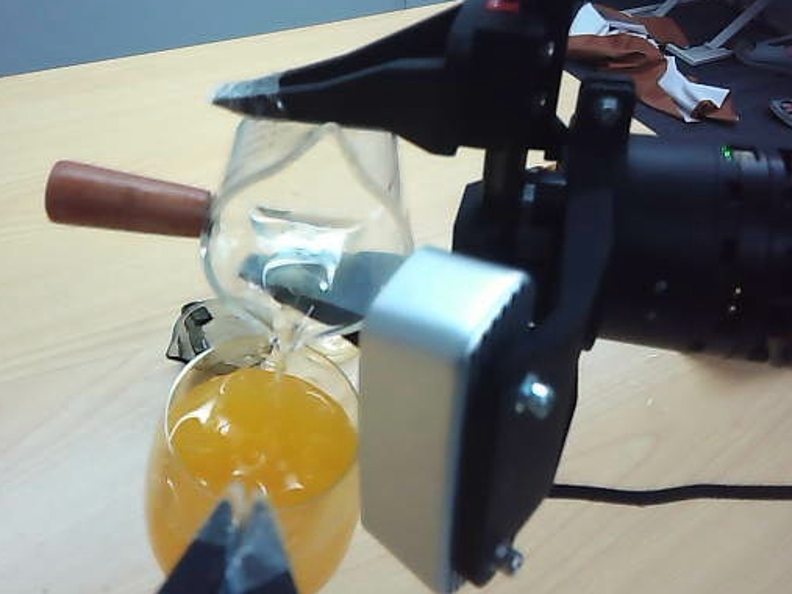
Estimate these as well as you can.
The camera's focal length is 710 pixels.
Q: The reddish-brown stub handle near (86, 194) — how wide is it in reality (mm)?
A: 16 mm
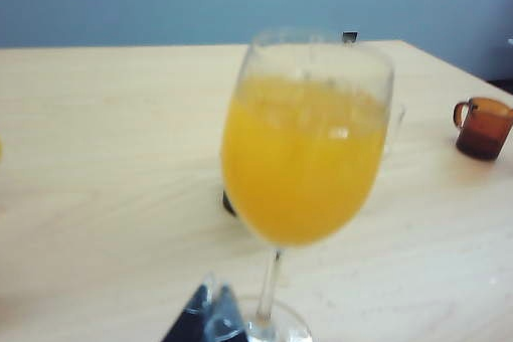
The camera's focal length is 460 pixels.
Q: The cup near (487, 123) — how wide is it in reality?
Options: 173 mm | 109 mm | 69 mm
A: 69 mm
